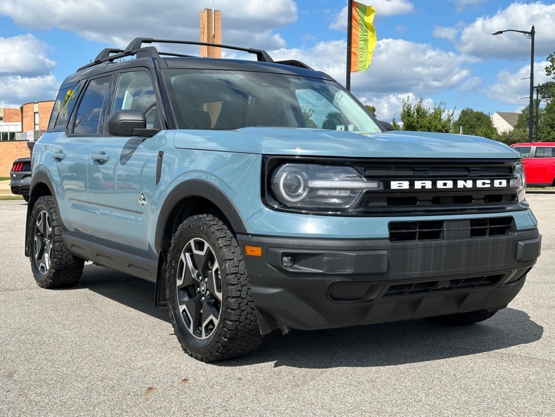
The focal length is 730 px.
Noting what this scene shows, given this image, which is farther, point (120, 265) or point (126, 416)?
point (120, 265)

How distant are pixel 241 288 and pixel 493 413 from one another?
1.44 meters

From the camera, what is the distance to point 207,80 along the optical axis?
5293 millimetres

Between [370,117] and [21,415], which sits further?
[370,117]

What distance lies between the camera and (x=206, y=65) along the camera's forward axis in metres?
5.41

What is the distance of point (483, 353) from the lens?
14.8ft

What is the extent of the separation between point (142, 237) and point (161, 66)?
125cm

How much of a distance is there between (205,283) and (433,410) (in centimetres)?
154

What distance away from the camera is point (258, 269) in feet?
12.8

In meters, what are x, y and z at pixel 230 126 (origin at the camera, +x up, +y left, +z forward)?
(0.56, 0.33, 5.05)

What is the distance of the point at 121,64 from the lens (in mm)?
5809

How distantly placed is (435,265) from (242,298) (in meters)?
1.06

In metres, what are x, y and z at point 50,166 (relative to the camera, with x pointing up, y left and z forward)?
(0.37, 2.05, 6.63)

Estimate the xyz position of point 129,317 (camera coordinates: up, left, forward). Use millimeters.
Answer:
(-828, 1125, 5570)

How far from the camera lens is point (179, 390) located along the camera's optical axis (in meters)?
3.80

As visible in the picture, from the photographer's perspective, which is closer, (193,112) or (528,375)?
(528,375)

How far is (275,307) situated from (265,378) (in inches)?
16.4

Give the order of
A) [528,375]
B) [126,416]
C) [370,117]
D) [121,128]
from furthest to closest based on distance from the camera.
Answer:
[370,117], [121,128], [528,375], [126,416]

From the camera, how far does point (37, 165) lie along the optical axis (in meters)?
7.02

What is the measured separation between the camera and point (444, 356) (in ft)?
14.6

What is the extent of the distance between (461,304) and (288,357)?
1.07m

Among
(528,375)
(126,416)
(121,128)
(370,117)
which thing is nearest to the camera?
(126,416)

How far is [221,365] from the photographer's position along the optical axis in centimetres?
427
